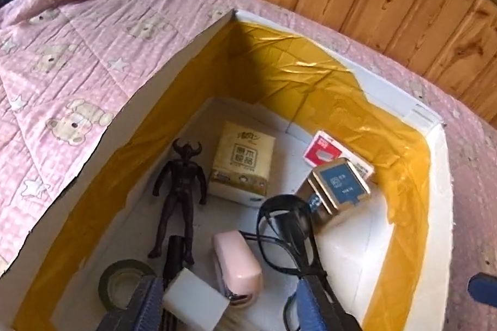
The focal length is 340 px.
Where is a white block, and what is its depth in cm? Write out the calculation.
Pixel: (195, 299)
Opposite edges: (170, 284), (219, 320)
Apparent span = sqrt((219 - 170)^2 + (320 - 284)^2) = 61 px
True span ≈ 4.4 cm
Depth = focal length * true span / apparent span = 340 * 4.4 / 61 = 24.5 cm
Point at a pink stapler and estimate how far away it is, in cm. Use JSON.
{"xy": [237, 266], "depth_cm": 25.5}
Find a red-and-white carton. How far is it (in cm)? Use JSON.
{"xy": [325, 151], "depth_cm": 33.1}
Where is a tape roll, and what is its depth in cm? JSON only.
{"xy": [121, 282], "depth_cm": 25.3}
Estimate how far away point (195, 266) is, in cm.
27.5
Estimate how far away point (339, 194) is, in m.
0.283
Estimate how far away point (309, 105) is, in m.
0.331
